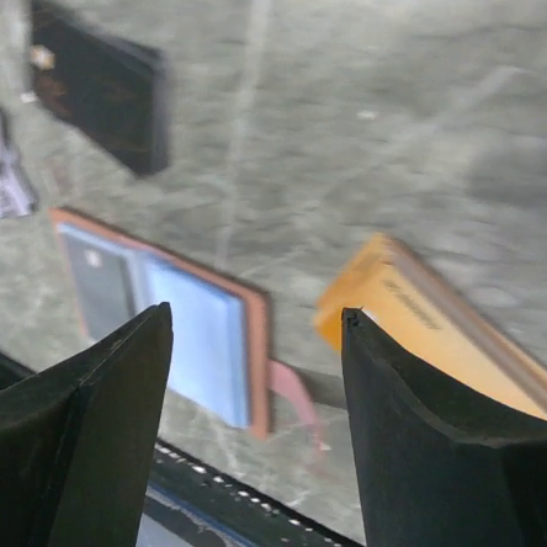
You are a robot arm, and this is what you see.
Question: How much more forward travel do the fingers need to be level with the black card at (99, 73)?
Answer: about 5.2 in

Question: Which way must you shift to be aligned with the black card at (99, 73): left or right?
Answer: left

